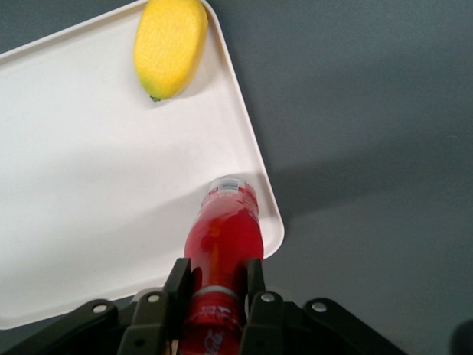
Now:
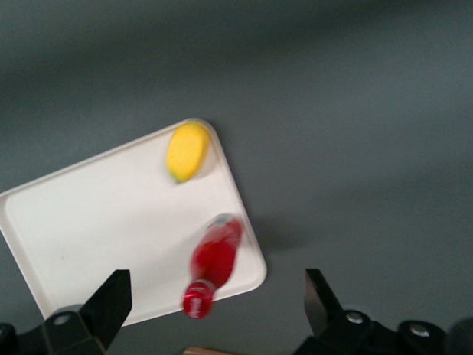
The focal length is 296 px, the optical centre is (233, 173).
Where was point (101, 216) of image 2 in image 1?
[33, 157]
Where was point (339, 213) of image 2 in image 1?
[393, 153]
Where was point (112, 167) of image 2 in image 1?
[42, 75]
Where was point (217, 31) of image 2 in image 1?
out of view
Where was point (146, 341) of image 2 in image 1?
hidden
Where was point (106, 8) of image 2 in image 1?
out of view
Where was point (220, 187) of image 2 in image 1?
[222, 110]
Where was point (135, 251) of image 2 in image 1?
[92, 208]
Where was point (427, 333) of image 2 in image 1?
on the gripper
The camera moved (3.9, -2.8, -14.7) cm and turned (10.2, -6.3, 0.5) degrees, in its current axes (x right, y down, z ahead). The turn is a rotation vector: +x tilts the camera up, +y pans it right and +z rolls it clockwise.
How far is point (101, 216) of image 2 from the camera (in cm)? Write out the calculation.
Match in image 1: (33, 157)
Lens distortion: small
Corrected for the turn = (33, 157) rotated by (-10.2, 6.3, -0.5) degrees = (76, 211)
Shift in x = 76 - 101 = -25 px
Pixels from centre = 76 - 233 = -157 px
Depth = (focal length * move right - pixels from centre * move ahead) / shift = (296 * 3.9 - (-157) * (-14.7)) / (-25) = (1154.4 - 2307.9) / (-25) = -1153.5 / (-25) = 46.1 cm
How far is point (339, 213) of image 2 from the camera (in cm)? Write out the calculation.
Match in image 1: (393, 153)
Lens distortion: small
Corrected for the turn = (393, 153) rotated by (-10.2, 6.3, -0.5) degrees = (439, 205)
Shift in x = 439 - 339 = 100 px
Pixels from centre = 439 - 233 = 206 px
Depth = (focal length * move right - pixels from centre * move ahead) / shift = (296 * 3.9 - 206 * (-14.7)) / 100 = (1154.4 - (-3028.2)) / 100 = 4182.6 / 100 = 41.8 cm
